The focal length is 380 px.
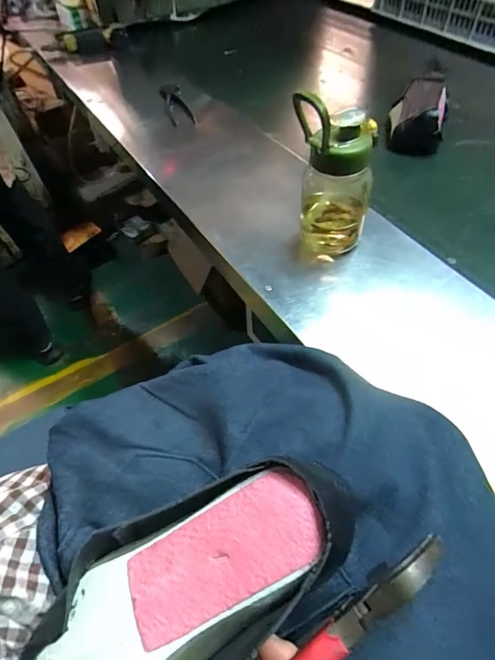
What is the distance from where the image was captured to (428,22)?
1044mm

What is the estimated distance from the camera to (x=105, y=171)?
164.4 cm

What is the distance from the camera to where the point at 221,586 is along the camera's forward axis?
21.3 centimetres

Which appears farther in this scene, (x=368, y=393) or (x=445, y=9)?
(x=445, y=9)

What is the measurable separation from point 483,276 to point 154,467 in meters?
0.513

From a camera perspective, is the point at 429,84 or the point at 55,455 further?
the point at 429,84

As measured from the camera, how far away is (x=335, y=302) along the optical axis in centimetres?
50.5

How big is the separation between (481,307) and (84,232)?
1.410 metres

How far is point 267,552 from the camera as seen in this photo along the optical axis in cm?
20.7

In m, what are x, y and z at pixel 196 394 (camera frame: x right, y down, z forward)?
(-0.046, 0.058, 0.343)

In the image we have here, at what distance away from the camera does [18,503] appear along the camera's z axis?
31.4cm

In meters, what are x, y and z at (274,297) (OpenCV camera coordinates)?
(0.036, -0.044, 0.512)

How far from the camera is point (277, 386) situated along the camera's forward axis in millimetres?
340

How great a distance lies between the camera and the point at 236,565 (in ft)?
0.698

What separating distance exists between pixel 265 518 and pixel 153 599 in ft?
0.272

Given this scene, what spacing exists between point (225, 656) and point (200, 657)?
15 millimetres

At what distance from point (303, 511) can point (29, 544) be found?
0.734ft

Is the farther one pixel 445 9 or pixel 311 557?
pixel 445 9

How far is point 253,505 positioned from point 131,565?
90 mm

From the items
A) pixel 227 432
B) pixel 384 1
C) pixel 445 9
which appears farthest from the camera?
pixel 384 1

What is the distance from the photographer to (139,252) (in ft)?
5.461

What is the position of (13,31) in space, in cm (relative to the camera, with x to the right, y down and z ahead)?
(-80.2, -102.3, 131.4)

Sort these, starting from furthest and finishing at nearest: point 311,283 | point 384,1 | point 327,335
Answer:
point 384,1 > point 311,283 > point 327,335
